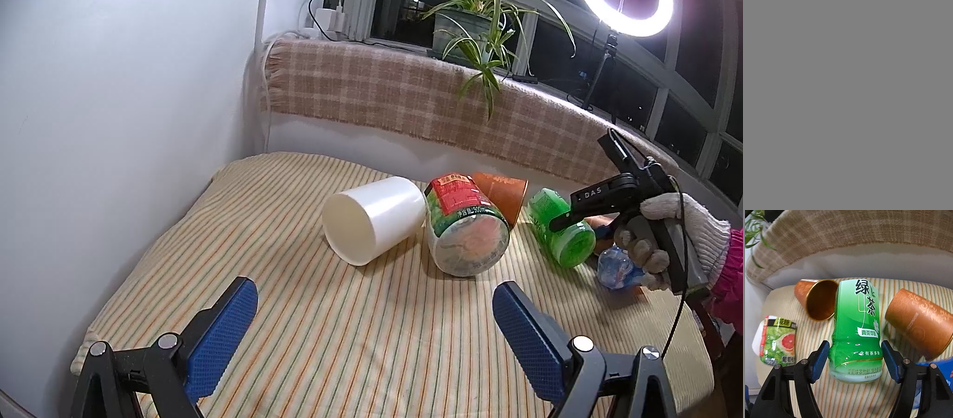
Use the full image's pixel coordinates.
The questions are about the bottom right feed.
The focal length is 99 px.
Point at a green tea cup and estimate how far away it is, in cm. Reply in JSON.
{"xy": [855, 328], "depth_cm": 9.5}
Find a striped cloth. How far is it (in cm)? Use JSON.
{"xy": [850, 398], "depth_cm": 12.7}
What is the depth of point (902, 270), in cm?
17.9
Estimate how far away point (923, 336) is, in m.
0.09
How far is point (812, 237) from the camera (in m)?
0.13
